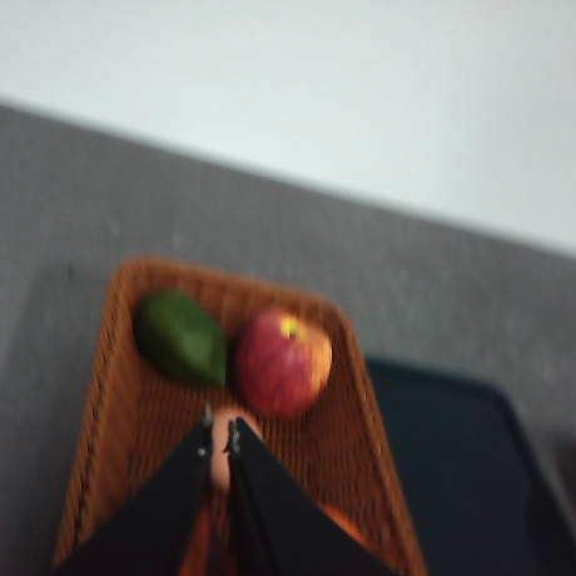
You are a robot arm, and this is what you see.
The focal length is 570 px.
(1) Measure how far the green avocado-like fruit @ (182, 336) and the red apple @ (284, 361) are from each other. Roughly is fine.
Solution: 0.07 m.
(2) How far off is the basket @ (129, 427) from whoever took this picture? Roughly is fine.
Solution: 0.38 m.
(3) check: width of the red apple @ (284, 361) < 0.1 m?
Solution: Yep.
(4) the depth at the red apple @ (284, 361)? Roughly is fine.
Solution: 0.39 m.
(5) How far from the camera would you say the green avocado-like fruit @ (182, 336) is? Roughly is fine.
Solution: 0.40 m.
